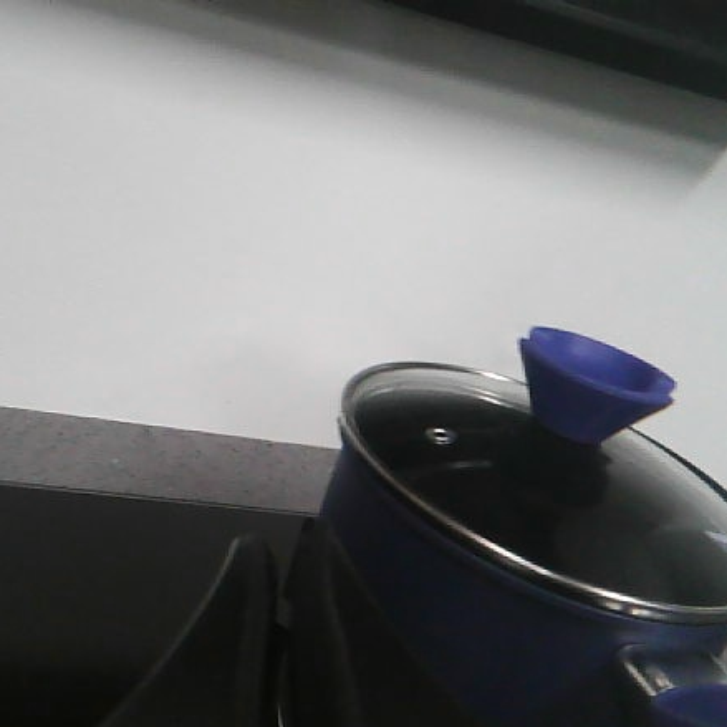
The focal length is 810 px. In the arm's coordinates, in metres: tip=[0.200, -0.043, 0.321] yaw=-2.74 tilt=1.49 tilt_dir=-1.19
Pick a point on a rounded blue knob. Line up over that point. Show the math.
Rounded blue knob: at (592, 389)
Where the gripper would land: below the image
Offset right in the image ≈ 0.113 m
Offset up in the image ≈ 0.154 m
Image right, in the arm's axes = (cos(yaw), sin(yaw)) = (cos(-2.74), sin(-2.74)) = (-0.920, -0.391)
Image up, in the arm's axes = (-sin(yaw), cos(yaw)) = (0.391, -0.920)
Move = offset right * image right + offset up * image up = 0.113 * (-0.920, -0.391) + 0.154 * (0.391, -0.920) = (-0.044, -0.186) m
Target = tip + move = (0.200, -0.043) + (-0.044, -0.186) = (0.156, -0.229) m
Length of the move = sqrt((-0.044)^2 + (-0.186)^2) = 0.191 m
Lined up before moving (within 0.02 m)? 0.191 >= 0.02, so no
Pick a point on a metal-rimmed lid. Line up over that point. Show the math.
Metal-rimmed lid: at (603, 545)
Where the gripper would land: below the image
Offset right in the image ≈ 0.121 m
Offset up in the image ≈ 0.121 m
Image right, in the arm's axes = (cos(yaw), sin(yaw)) = (cos(-2.74), sin(-2.74)) = (-0.920, -0.391)
Image up, in the arm's axes = (-sin(yaw), cos(yaw)) = (0.391, -0.920)
Move = offset right * image right + offset up * image up = 0.121 * (-0.920, -0.391) + 0.121 * (0.391, -0.920) = (-0.064, -0.159) m
Target = tip + move = (0.200, -0.043) + (-0.064, -0.159) = (0.136, -0.202) m
Length of the move = sqrt((-0.064)^2 + (-0.159)^2) = 0.171 m
Lined up before moving (within 0.02 m)? 0.171 >= 0.02, so no
